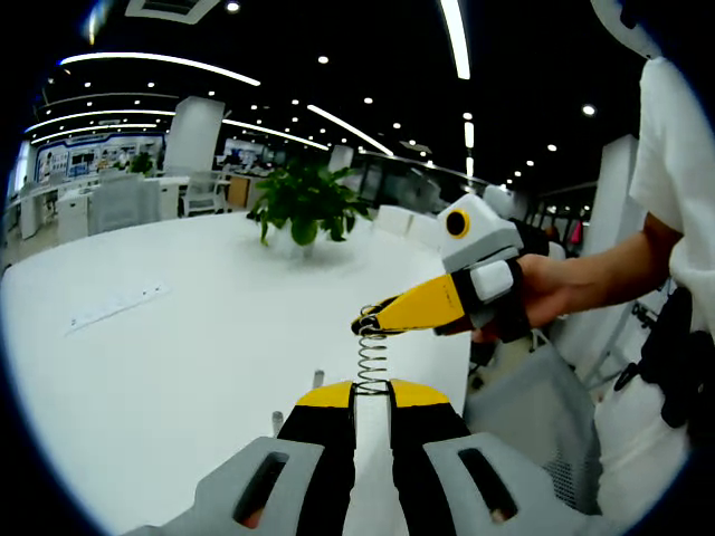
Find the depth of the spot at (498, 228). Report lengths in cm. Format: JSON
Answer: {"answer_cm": 18.1}
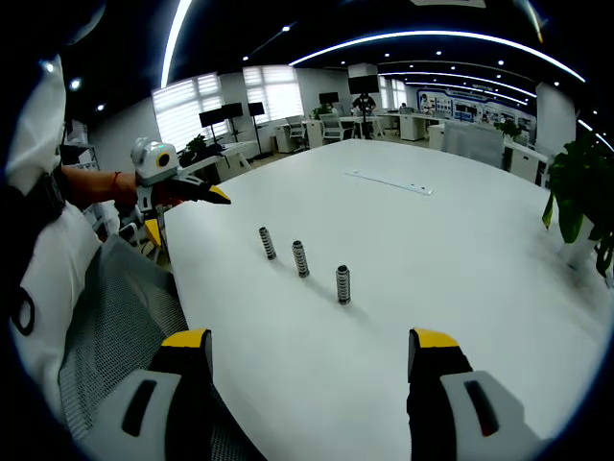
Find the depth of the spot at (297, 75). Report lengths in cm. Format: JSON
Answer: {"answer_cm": 431.6}
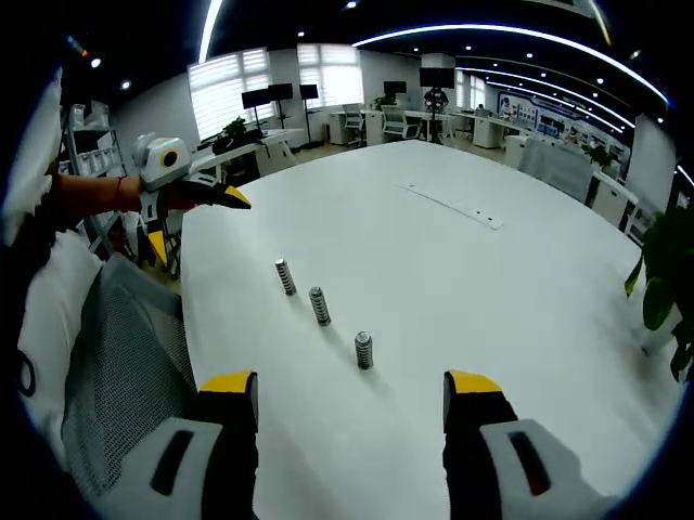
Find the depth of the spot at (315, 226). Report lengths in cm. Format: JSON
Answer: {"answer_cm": 45.9}
